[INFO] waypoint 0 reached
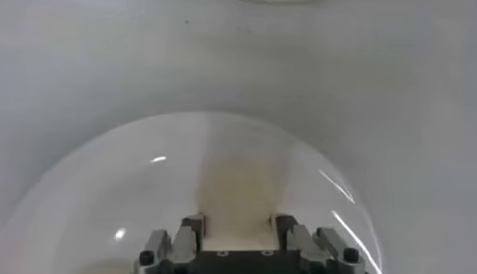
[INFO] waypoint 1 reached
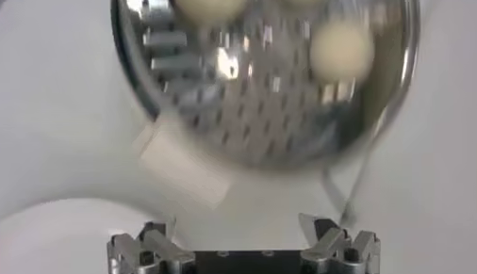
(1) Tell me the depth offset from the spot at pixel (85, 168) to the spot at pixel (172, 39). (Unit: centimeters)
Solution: -9.8cm
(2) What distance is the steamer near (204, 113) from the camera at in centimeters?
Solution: 30.6cm
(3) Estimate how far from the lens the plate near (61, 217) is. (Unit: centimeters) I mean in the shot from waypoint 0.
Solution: 21.9cm
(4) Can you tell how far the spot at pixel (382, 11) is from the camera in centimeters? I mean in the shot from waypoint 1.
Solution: 35.0cm
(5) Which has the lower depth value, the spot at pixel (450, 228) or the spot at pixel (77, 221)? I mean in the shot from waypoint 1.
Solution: the spot at pixel (77, 221)
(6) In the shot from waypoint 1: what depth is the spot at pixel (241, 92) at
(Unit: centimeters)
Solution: 32.5cm
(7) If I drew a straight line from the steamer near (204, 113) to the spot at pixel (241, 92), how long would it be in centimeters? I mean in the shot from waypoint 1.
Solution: 4.7cm
